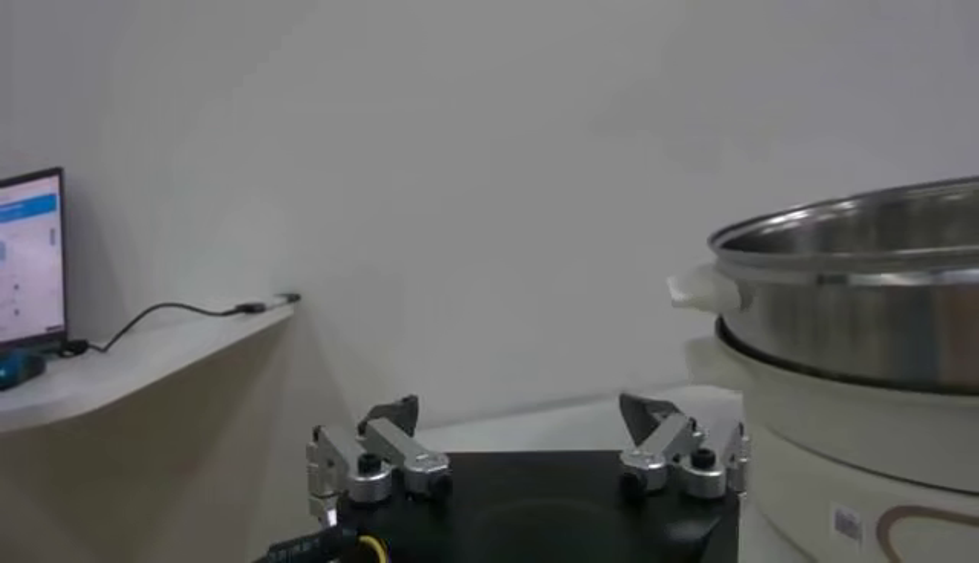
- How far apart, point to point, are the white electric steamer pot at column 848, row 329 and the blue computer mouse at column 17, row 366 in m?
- 0.672 m
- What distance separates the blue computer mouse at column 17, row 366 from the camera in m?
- 0.467 m
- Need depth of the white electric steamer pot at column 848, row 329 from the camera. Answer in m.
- 0.271 m
